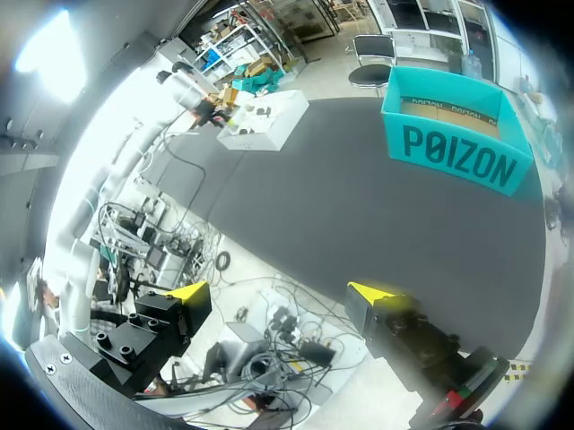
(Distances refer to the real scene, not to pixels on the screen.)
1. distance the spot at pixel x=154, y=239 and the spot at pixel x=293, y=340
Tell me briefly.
approx 2121 millimetres
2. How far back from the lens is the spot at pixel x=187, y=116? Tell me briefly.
4058 millimetres from the camera.
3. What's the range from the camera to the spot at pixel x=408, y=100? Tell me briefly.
455 millimetres, roughly.
